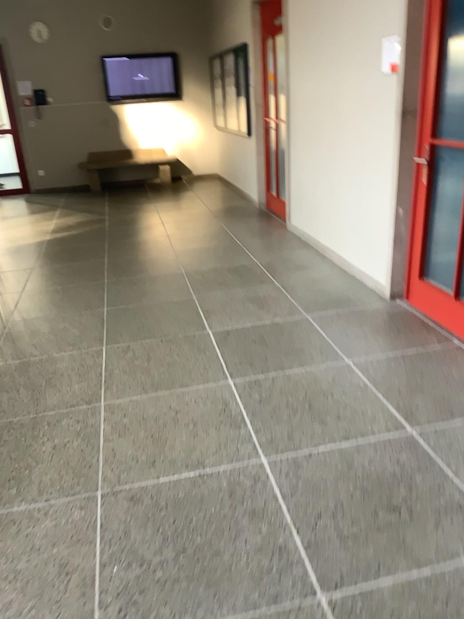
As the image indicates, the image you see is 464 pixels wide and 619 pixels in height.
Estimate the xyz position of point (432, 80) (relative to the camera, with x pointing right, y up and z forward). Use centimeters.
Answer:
(123, 140, 318)

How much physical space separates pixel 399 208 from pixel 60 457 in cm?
254

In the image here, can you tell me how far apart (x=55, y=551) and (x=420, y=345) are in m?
2.24

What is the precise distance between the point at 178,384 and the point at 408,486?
1.31m

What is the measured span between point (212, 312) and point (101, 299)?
38.5 inches

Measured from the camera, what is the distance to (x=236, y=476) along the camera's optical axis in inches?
84.5

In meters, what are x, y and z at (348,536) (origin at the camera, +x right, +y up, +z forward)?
(0.41, -0.81, 1.82)

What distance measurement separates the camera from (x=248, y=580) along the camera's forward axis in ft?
5.52

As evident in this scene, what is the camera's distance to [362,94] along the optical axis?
3.73 metres

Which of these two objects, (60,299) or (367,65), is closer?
(367,65)

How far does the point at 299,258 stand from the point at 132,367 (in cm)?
228

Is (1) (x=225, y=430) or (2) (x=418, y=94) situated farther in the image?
(2) (x=418, y=94)

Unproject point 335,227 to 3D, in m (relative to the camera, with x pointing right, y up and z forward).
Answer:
(0.91, 0.71, 4.55)

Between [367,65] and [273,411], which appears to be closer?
[273,411]

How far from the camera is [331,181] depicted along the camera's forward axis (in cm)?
453

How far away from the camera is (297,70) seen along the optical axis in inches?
196

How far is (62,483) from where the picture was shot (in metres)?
2.16

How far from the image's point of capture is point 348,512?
1924 millimetres

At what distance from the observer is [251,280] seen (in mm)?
4324

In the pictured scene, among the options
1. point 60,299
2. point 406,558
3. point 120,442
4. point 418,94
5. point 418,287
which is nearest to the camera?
point 406,558

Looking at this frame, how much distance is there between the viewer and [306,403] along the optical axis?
8.56 feet

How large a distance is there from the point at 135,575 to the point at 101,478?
1.75 feet

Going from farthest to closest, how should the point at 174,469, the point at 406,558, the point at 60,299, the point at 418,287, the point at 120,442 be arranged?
1. the point at 60,299
2. the point at 418,287
3. the point at 120,442
4. the point at 174,469
5. the point at 406,558
